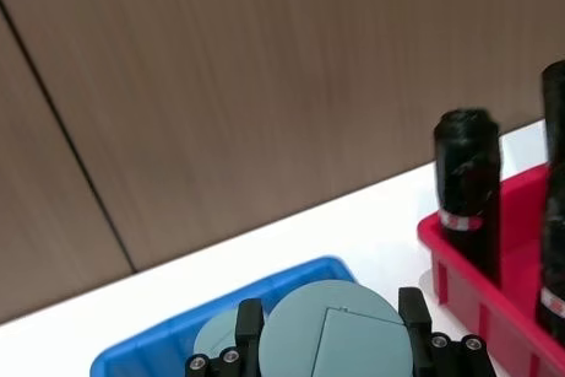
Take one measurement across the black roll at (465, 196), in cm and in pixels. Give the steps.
Actual size ≈ 3.8 cm
Edges: (439, 197), (499, 195)
Size in the image = √((499 − 439)² + (197 − 195)²) = 60 px
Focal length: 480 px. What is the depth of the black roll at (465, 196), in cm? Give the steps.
Distance from the camera = focal length × actual size ÷ size in the image = 480 × 3.8 ÷ 60 = 30.4 cm
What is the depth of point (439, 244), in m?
0.338
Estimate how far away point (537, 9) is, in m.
0.526
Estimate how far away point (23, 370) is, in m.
0.391
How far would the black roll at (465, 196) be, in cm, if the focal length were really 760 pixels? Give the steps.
Distance from the camera = focal length × actual size ÷ size in the image = 760 × 3.8 ÷ 60 = 48.1 cm
